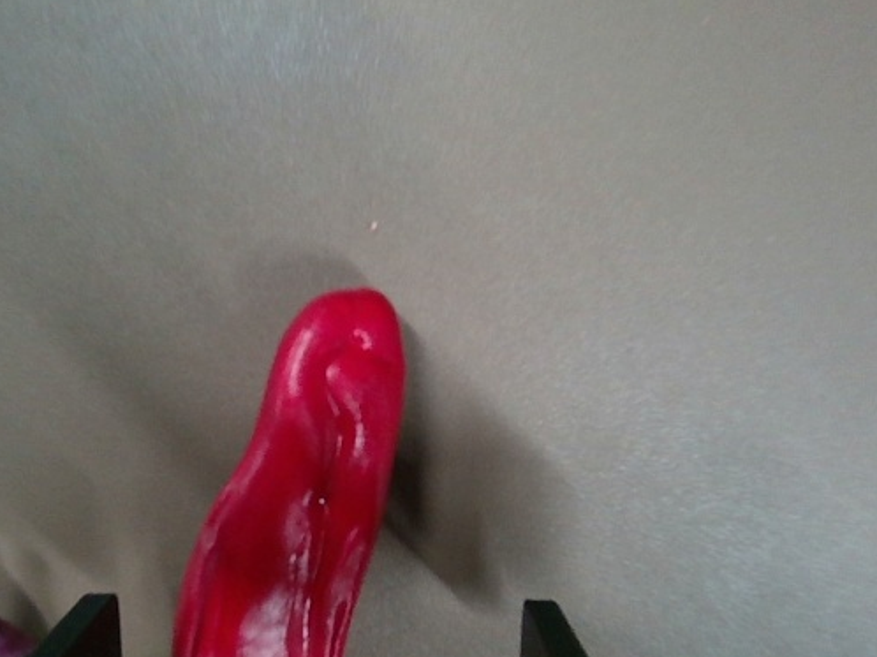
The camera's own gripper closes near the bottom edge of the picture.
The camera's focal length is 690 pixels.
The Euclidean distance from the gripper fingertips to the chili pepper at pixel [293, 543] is 5 cm.
